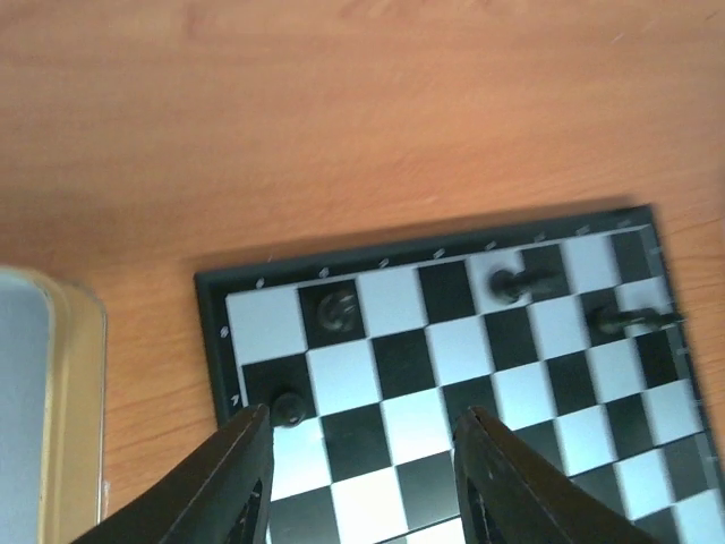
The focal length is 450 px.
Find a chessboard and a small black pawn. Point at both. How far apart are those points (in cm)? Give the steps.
Chessboard: at (547, 323), depth ≈ 24.8 cm
Small black pawn: at (288, 413), depth ≈ 20.4 cm
Difference across the image ≈ 14.3 cm
Depth difference = 24.8 − 20.4 = 4.4 cm
Total distance = √(difference across the image² + depth difference²) = √(14.3² + 4.4²) = 15.0 cm
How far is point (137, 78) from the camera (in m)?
0.230
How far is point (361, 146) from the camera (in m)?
0.255
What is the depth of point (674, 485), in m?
0.253
